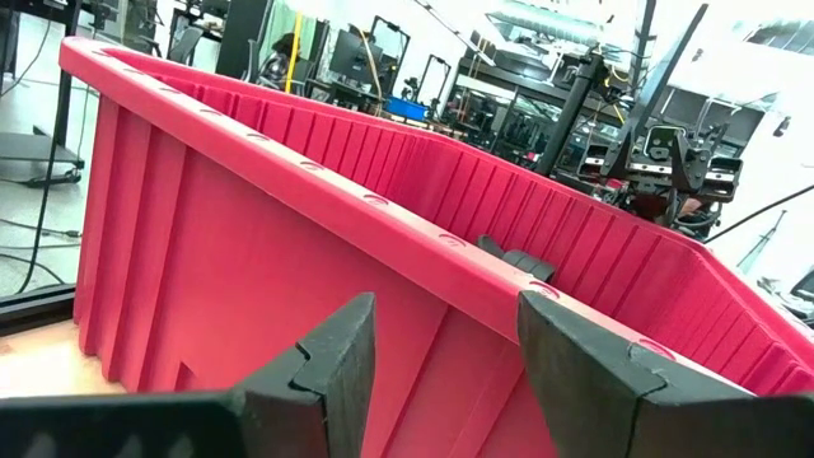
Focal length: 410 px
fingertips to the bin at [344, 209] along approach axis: 1.8 inches
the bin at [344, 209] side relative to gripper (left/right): left
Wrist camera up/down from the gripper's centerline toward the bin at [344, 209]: up
